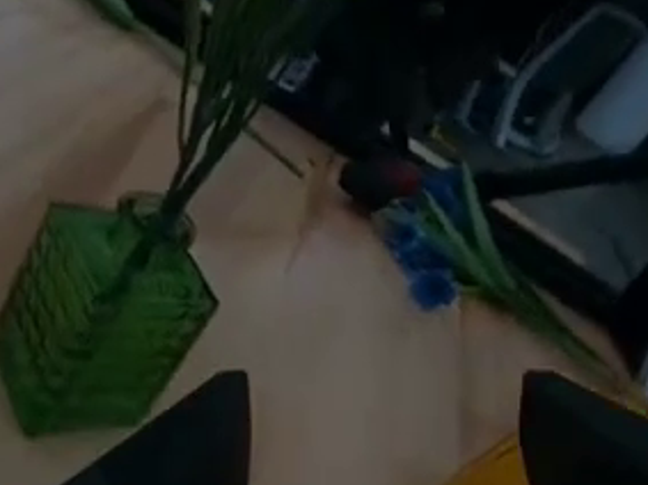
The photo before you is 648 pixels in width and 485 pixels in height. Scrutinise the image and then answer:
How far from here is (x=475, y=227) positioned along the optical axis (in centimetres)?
61.8

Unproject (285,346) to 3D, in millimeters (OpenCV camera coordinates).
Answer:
(-21, 57, 404)

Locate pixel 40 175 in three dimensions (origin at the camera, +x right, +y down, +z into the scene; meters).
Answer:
(-0.154, -0.036, 0.402)

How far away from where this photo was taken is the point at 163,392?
32.5cm

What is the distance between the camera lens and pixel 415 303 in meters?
0.539

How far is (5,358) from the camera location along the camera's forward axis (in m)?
0.278

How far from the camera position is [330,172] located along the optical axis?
645mm

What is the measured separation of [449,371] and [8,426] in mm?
298

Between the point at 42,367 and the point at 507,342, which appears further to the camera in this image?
the point at 507,342

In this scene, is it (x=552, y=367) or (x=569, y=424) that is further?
(x=552, y=367)

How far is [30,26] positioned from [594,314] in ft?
1.856

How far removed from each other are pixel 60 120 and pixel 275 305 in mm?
176

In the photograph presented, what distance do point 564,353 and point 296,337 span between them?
30.4 centimetres

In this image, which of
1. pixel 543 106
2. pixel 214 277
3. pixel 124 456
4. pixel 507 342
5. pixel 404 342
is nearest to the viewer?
pixel 124 456

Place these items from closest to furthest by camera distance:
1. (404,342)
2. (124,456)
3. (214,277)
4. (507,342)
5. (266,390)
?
1. (124,456)
2. (266,390)
3. (214,277)
4. (404,342)
5. (507,342)

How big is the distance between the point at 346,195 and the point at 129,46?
214 millimetres

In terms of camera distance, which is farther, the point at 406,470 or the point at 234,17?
the point at 406,470

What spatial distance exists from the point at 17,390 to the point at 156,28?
1.548 feet

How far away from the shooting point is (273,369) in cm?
38.4

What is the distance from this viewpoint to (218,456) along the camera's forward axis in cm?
8.5

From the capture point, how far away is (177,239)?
27.5cm

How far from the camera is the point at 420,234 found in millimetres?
587

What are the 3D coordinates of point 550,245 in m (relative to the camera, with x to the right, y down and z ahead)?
(0.232, 0.004, 0.762)
